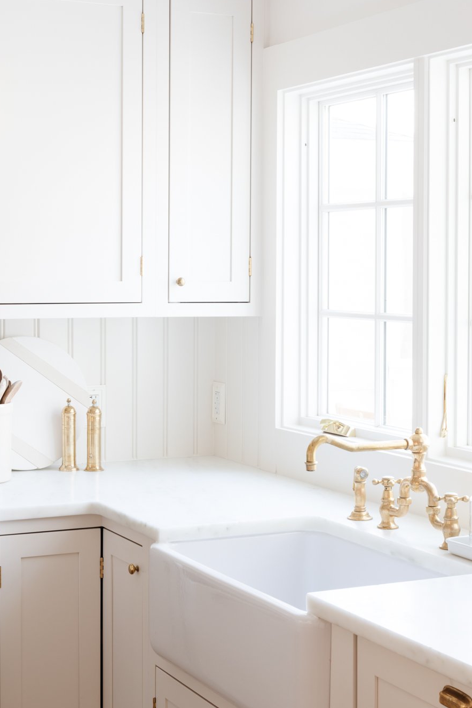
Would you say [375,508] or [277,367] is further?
[277,367]

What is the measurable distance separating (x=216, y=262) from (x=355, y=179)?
492 mm

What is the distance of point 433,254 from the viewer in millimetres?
2427

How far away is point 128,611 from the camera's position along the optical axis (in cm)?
250

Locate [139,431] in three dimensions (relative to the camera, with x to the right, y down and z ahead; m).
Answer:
(-0.33, 0.26, 3.27)

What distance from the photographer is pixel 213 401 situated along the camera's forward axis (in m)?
3.36

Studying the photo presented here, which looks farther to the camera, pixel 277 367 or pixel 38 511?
pixel 277 367

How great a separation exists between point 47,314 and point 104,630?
0.89 meters

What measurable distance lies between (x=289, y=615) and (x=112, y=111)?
63.2 inches

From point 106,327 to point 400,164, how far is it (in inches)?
44.2

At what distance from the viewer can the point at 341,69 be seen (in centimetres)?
263

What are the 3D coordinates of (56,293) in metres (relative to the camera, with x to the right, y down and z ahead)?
(-0.51, -0.17, 2.75)

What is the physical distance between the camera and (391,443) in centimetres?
232

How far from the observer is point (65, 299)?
2765 mm

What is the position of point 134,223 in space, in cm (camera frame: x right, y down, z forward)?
(-30, -39, 284)

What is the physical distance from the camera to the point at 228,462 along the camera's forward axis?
10.7 ft

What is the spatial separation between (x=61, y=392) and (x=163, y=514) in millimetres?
781

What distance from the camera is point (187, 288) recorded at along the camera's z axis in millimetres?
2927

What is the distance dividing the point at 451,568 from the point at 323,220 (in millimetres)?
1287

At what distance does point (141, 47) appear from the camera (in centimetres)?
280
